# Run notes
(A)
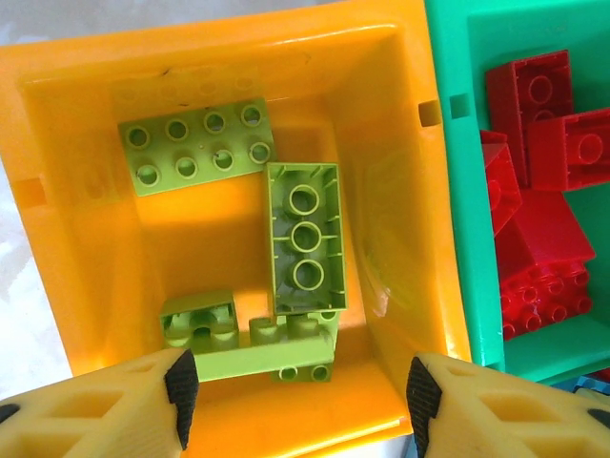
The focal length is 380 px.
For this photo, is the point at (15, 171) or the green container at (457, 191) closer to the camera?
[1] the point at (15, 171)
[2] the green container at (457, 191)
1

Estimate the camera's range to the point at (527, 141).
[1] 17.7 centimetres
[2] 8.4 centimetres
1

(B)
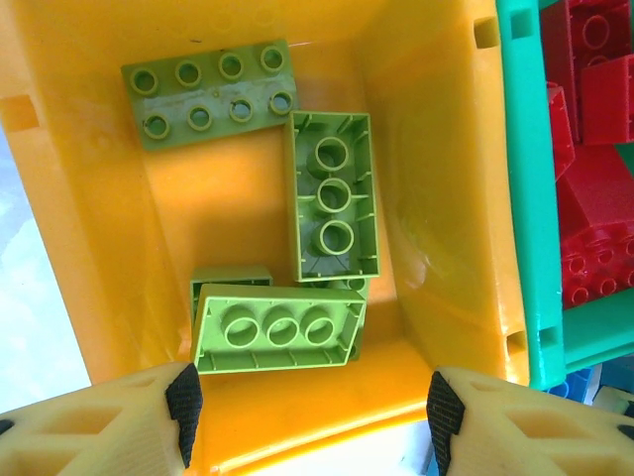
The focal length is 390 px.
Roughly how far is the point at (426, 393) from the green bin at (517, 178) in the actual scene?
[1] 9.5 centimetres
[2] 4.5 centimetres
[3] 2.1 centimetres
1

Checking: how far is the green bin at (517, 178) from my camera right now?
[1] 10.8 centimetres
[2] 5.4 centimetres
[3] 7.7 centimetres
1

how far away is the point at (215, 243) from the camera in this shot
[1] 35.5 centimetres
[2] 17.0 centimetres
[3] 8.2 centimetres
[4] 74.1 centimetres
2

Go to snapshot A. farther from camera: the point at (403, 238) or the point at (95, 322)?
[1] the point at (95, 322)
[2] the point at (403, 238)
2

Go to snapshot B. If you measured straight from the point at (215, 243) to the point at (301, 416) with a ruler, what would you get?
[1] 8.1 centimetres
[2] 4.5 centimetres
1

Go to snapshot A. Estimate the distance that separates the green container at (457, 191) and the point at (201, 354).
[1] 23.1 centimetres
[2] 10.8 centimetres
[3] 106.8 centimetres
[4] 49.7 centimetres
2

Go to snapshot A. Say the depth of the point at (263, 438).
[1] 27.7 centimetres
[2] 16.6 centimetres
2

